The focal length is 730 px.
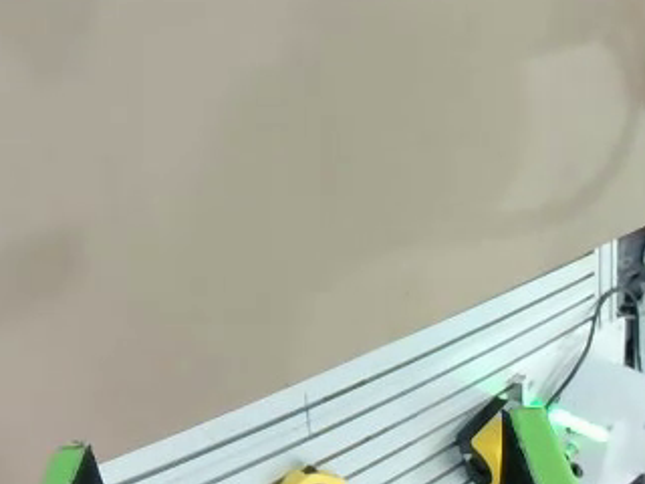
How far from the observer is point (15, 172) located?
0.318 m

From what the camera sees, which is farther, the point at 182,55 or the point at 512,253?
the point at 512,253

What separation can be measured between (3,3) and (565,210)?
476 mm

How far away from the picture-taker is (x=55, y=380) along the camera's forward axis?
0.344 metres

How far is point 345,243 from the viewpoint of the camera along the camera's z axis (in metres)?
0.453

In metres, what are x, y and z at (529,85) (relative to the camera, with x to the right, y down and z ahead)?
(0.163, -0.122, 0.551)

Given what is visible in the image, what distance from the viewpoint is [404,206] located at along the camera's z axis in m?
0.481

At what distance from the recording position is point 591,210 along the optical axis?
637mm

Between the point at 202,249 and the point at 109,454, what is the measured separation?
122 millimetres

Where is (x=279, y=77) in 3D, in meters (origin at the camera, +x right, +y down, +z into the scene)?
(-0.024, -0.092, 0.404)

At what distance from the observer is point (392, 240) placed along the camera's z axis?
479mm

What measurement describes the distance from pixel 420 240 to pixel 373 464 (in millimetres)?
305

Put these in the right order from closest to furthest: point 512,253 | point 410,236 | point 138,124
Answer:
point 138,124, point 410,236, point 512,253

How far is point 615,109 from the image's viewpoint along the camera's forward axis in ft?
2.119

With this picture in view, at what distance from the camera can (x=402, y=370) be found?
0.707 metres

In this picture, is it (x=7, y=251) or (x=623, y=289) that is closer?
(x=7, y=251)

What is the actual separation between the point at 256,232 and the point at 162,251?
0.194ft

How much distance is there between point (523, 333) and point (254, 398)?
0.486 metres

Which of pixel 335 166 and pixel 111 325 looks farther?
pixel 335 166

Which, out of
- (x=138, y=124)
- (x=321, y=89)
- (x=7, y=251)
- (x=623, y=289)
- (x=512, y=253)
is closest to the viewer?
(x=7, y=251)

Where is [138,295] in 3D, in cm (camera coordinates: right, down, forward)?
(-9.4, 2.7, 36.7)

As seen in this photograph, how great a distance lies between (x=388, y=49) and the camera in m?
0.453

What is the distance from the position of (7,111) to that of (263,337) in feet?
0.638
